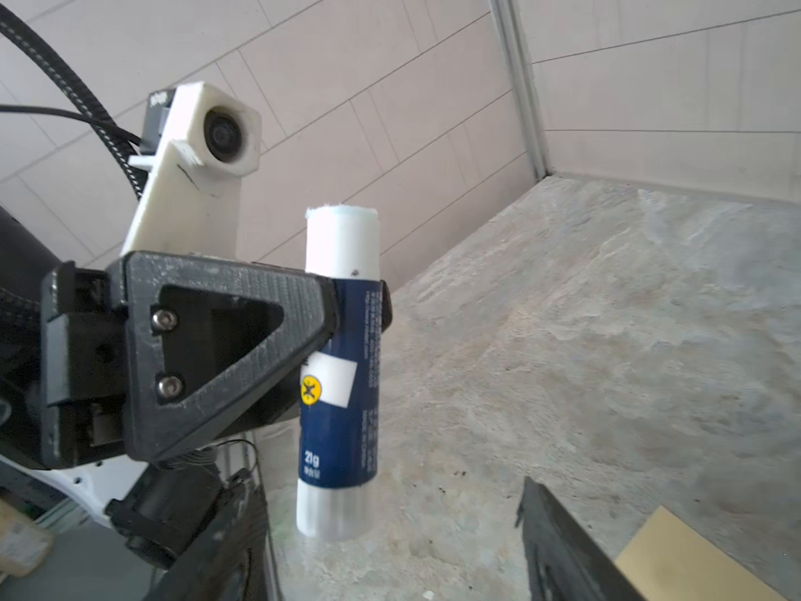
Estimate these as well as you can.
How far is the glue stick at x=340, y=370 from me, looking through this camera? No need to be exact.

111 mm

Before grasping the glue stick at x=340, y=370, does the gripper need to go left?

Yes

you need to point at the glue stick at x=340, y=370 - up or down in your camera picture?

Up

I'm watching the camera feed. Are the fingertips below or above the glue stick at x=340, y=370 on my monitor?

Below

